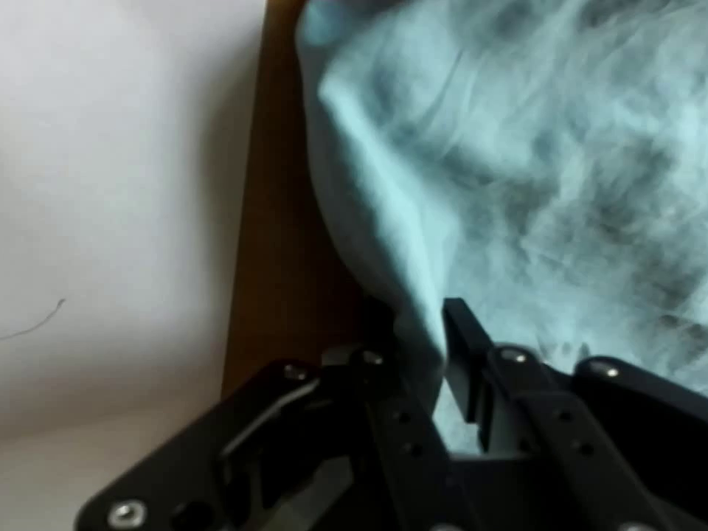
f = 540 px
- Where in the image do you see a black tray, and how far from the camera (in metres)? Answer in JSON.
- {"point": null, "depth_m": null}
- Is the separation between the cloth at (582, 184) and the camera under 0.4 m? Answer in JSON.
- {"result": true}
